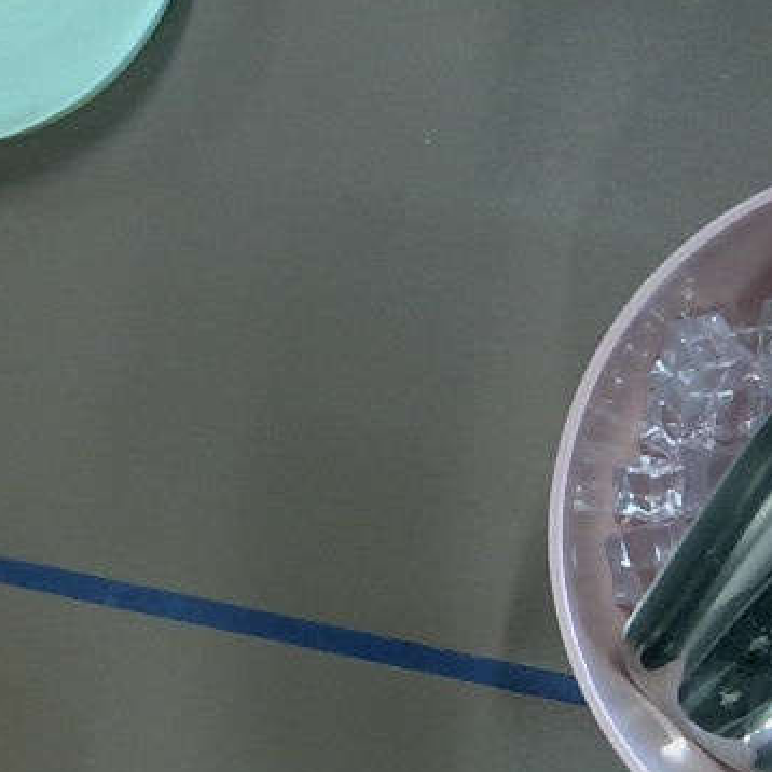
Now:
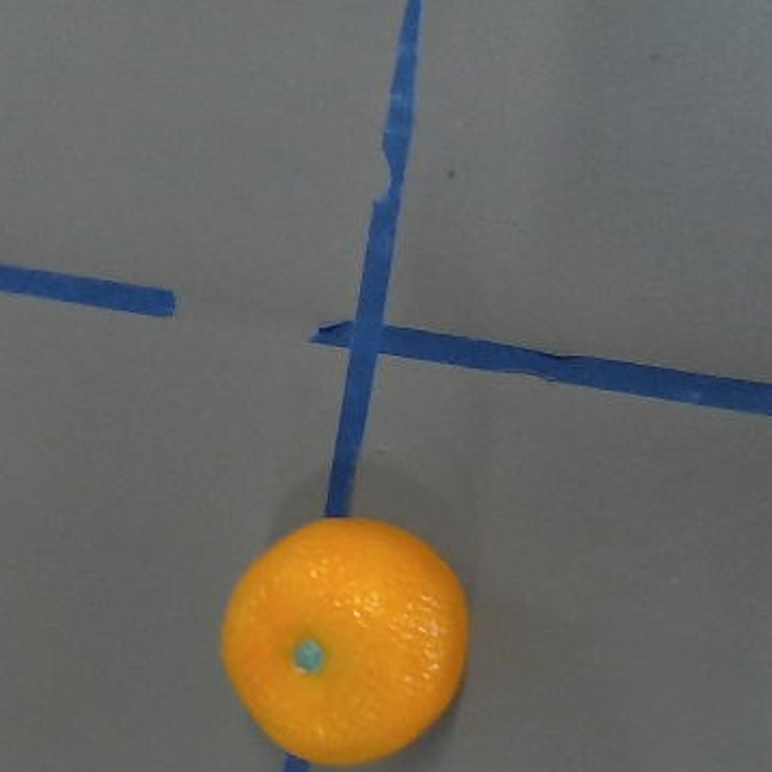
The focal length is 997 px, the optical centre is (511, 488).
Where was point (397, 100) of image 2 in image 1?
out of view
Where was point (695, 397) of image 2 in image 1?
[111, 601]
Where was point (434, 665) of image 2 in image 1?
out of view
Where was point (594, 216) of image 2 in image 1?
[26, 437]
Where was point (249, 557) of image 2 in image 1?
out of view
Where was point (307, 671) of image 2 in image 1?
out of view
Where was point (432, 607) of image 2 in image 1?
out of view
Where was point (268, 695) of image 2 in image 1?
out of view
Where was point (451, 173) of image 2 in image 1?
out of view
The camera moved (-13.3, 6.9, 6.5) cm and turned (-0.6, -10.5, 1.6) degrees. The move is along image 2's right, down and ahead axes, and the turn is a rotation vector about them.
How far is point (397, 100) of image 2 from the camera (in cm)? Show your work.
In image 1: out of view, so can't triangulate
Depth by eye ~ 33.2 cm
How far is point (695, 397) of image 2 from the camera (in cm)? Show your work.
In image 1: (111, 601)
Lens distortion: small
With the camera's turn undone = (111, 601) rotated by (0.6, 10.5, -1.6) degrees = (314, 593)
Disparity in x = 314 - 695 = -381 px
Pixels from centre = 314 - 511 = -197 px
Depth = (focal length * move right - pixels from centre * move ahead) / disparity = (997 * (-13.3) - (-197) * 6.5) / (-381) = (-13260.1 - (-1280.5)) / (-381) = -11979.6 / (-381) = 31.4 cm
